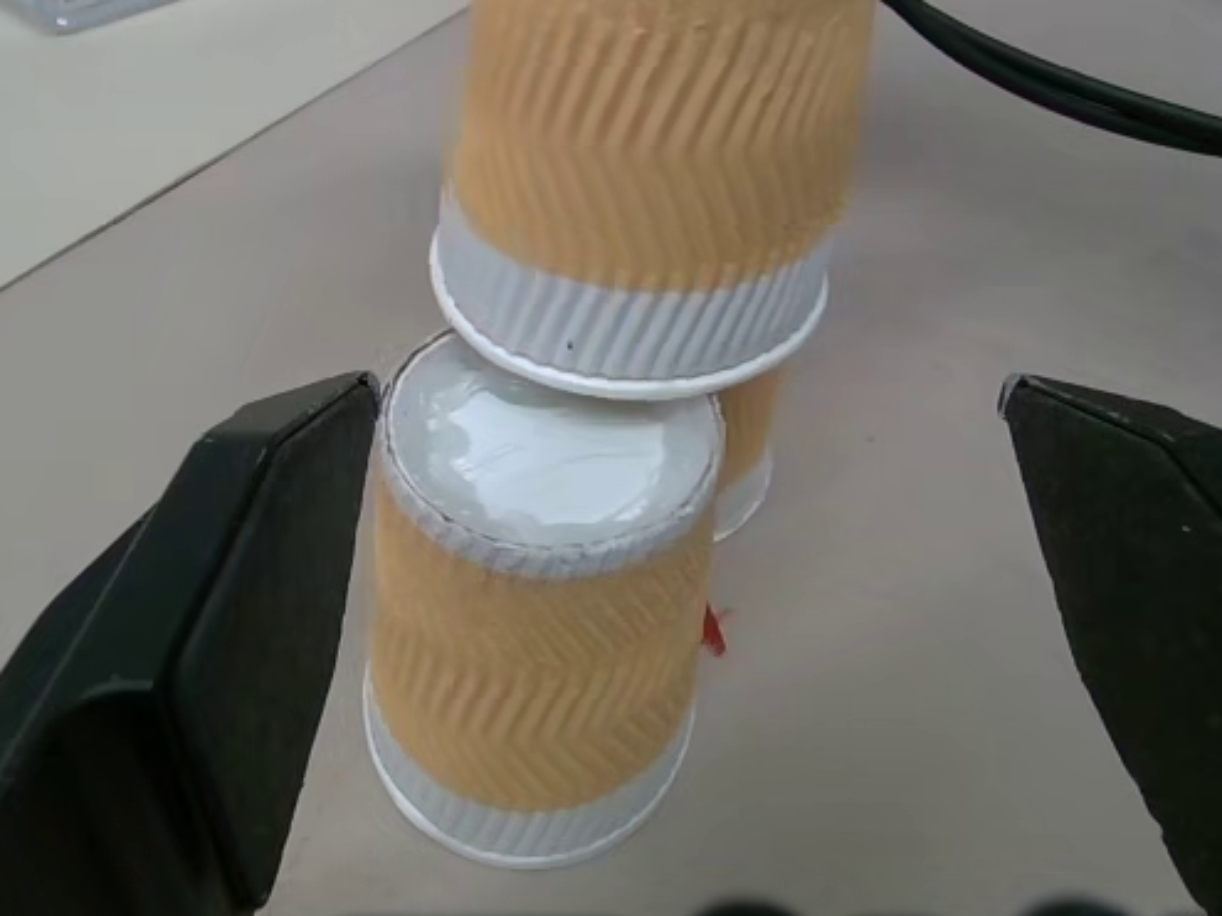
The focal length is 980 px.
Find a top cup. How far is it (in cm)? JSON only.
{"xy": [652, 151], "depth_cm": 12.6}
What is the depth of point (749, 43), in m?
0.120
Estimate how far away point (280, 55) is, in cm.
40.0
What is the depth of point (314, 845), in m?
0.181
